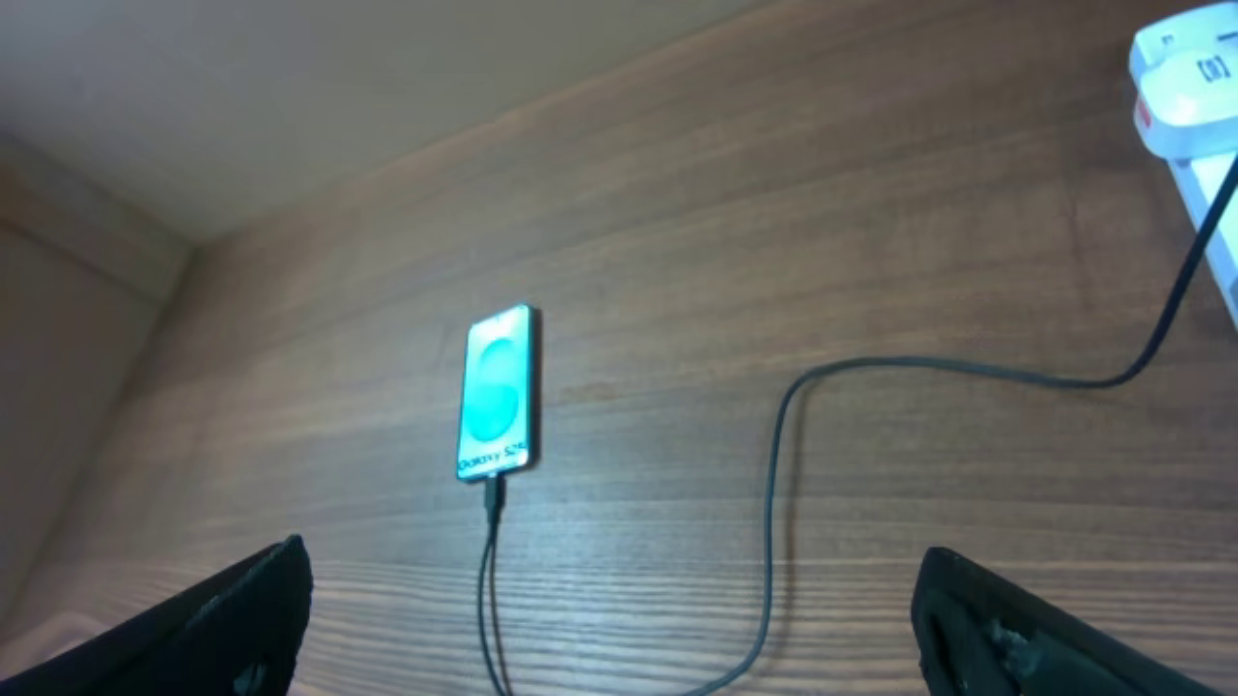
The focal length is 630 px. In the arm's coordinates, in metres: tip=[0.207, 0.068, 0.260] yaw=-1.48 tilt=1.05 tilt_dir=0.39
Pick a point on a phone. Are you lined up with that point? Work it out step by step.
Phone: pixel (500, 350)
Spot straight below the gripper: (871, 678)
Error right in the picture ≈ -0.245 m
Error up in the picture ≈ 0.249 m
Picture right, in the arm's axes = (cos(yaw), sin(yaw)) = (cos(-1.48), sin(-1.48)) = (0.091, -0.996)
Picture up, in the arm's axes = (-sin(yaw), cos(yaw)) = (0.996, 0.091)
Move = error right × picture right + error up × picture up = -0.245 × (0.091, -0.996) + 0.249 × (0.996, 0.091) = (0.226, 0.267) m
Target = tip + move = (0.207, 0.068) + (0.226, 0.267) = (0.433, 0.335) m
Length of the move = √(0.226² + 0.267²) = 0.350 m
Lined up (within 0.02 m)? 0.350 ≥ 0.02, so no
